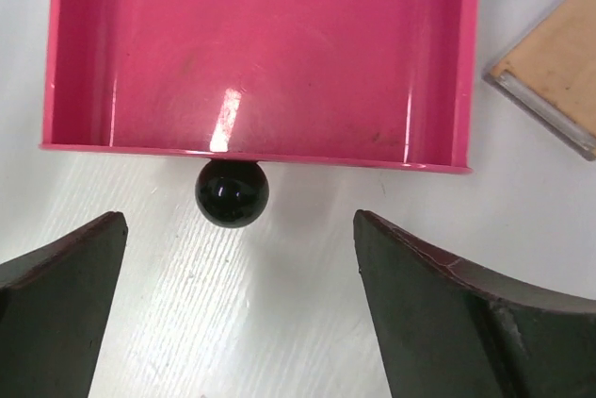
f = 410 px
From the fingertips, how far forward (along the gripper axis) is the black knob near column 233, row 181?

Approximately 1.9cm.

